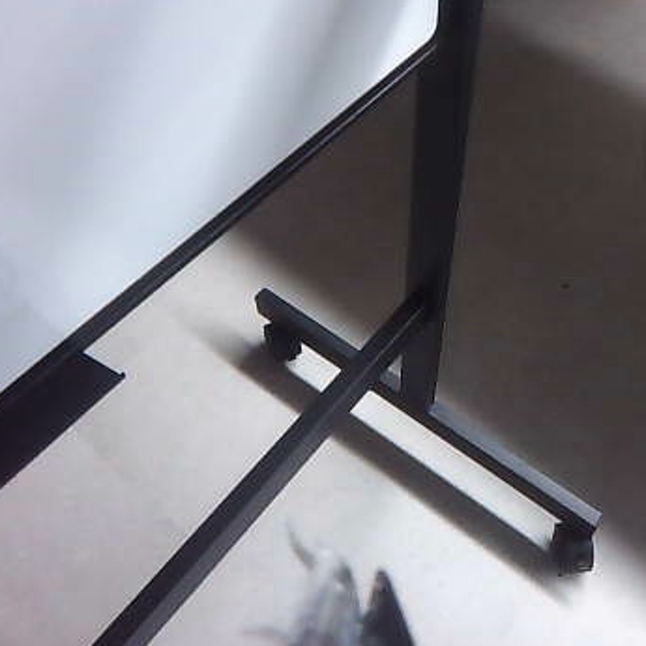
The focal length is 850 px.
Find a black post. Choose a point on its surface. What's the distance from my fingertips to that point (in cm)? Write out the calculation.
Where the fingertips would meet: pixel (356, 605), depth ~ 9.5 cm
Black post: pixel (446, 75), depth ~ 63.1 cm
Forward = object depth - fingertip depth = 63.1 - 9.5 = 53.6 cm
Right of the fingertips ~ 1.5 cm
Down from the fingertips ~ -17.8 cm
Straight-line distance = sqrt(forward**2 + right**2 + down**2) = sqrt(53.6**2 + 1.5**2 + (-17.8)**2) = 56.5 cm
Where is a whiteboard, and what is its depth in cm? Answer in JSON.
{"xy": [96, 14], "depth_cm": 33.2}
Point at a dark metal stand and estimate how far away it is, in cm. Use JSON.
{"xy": [412, 332], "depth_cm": 87.2}
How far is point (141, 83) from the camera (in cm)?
37.2
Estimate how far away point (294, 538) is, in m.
1.06
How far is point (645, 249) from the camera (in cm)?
136.4
